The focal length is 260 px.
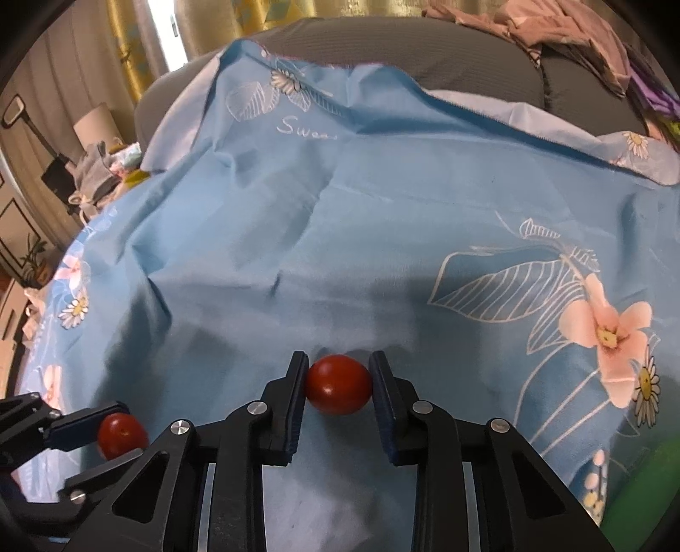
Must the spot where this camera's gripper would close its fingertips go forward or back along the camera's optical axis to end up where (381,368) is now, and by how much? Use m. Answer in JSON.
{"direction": "back", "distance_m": 0.026}

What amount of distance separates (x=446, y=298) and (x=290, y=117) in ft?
1.09

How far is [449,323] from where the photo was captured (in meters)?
0.13

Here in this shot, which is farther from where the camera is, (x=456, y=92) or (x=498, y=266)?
(x=456, y=92)

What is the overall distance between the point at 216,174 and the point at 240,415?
0.969ft

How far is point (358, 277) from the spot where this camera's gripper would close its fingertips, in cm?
4.5

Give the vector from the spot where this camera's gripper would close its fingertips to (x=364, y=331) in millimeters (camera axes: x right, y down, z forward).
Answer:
(12, -16, 5)

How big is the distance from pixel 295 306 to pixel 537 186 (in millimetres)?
261

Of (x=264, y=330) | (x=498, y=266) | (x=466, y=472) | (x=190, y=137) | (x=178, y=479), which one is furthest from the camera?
(x=190, y=137)

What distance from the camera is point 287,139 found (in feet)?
1.00

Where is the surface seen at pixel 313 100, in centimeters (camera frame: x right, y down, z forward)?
(-3.4, -26.0, 28.8)

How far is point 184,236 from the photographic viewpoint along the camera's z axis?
20.8 centimetres

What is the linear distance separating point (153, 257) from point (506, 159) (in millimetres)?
385

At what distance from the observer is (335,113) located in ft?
0.95

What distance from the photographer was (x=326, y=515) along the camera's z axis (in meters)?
0.09

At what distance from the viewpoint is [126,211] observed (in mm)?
270

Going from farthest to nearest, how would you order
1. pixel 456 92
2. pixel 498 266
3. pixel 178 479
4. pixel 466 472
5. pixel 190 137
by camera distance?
pixel 190 137
pixel 456 92
pixel 498 266
pixel 466 472
pixel 178 479

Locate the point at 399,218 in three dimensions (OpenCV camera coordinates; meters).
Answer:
(0.044, -0.053, 0.181)

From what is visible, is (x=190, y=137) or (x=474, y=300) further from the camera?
(x=190, y=137)

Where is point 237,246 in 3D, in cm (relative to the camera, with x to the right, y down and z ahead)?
(-6.2, -2.8, 15.3)

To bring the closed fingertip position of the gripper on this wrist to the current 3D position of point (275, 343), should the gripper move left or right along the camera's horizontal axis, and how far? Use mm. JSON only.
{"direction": "left", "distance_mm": 37}

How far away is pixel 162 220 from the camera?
0.24 meters

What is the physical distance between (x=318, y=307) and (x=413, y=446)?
0.09m

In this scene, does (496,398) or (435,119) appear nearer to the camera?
(496,398)

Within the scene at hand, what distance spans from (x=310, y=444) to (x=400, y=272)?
0.10m

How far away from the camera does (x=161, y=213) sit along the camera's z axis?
9.81 inches

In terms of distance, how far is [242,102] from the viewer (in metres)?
0.28
